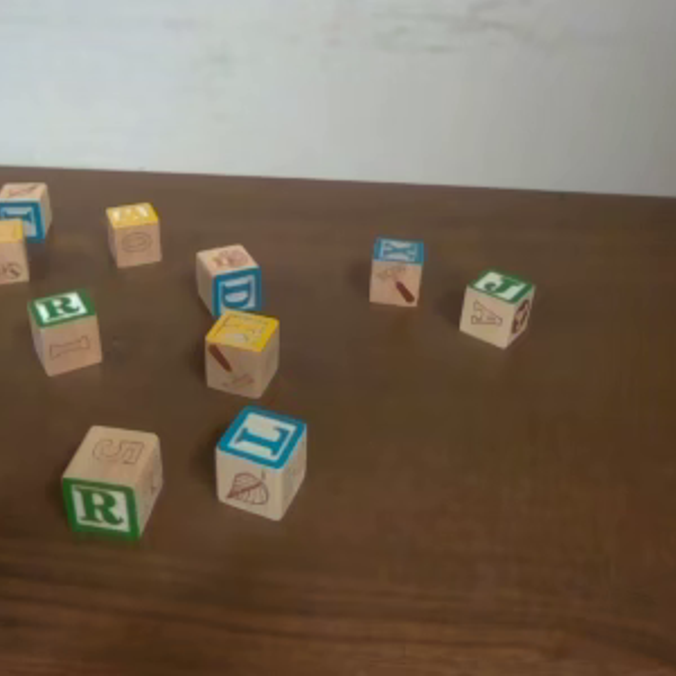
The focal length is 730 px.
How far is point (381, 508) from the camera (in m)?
0.317
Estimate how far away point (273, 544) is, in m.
0.298
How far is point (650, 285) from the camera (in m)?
0.491
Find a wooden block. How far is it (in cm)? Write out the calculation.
Pixel: (113, 472)
Endpoints: (104, 536), (119, 428)
Apparent span = √((119 − 104)² + (536 − 428)²) = 109 px
Real span ≈ 4.3 cm
Depth = focal length × real span ÷ apparent span = 730 × 4.3 ÷ 109 = 28.8 cm
